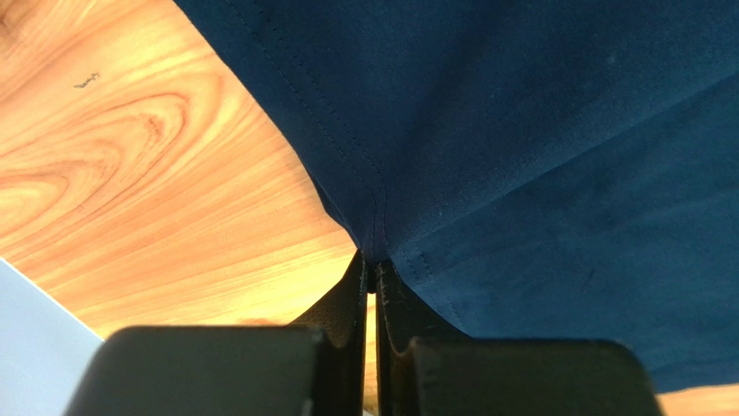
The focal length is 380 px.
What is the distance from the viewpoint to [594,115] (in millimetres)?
122

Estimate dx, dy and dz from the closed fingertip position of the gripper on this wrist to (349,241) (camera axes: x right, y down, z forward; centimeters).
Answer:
(-1.1, -0.6, 1.7)

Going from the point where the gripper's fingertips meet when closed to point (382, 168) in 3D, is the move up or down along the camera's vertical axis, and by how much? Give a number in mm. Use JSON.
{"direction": "up", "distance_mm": 36}

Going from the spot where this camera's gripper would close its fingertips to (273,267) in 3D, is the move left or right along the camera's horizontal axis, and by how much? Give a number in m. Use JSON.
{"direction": "left", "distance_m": 0.048}

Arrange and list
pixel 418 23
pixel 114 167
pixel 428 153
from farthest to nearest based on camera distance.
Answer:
1. pixel 114 167
2. pixel 428 153
3. pixel 418 23

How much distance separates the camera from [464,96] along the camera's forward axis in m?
0.13

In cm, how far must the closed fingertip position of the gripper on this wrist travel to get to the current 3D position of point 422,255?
2.6

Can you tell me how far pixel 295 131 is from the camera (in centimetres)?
14.0

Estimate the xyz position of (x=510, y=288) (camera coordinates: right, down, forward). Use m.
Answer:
(0.062, 0.035, 0.171)

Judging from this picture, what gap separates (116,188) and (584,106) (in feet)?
0.62

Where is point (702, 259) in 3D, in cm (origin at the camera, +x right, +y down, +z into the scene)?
(13.2, 1.9, 14.9)

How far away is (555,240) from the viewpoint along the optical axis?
0.500 ft

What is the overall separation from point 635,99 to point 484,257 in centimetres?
7.9

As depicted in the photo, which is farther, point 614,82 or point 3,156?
point 3,156

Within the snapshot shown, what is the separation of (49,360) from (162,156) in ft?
0.68

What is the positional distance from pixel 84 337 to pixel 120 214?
0.12 meters

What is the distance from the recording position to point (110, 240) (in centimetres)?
18.4

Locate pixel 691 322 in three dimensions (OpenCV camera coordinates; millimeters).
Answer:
(144, 50, 169)

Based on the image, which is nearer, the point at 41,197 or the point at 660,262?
the point at 660,262

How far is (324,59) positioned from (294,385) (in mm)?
118

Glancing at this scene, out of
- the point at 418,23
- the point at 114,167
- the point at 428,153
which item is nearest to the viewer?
the point at 418,23

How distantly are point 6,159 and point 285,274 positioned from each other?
0.13m

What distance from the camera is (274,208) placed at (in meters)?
0.16

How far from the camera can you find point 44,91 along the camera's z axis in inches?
5.64

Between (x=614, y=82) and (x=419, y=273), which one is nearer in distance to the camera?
(x=614, y=82)

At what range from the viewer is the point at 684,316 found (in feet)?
0.55

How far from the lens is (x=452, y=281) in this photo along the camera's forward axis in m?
0.17
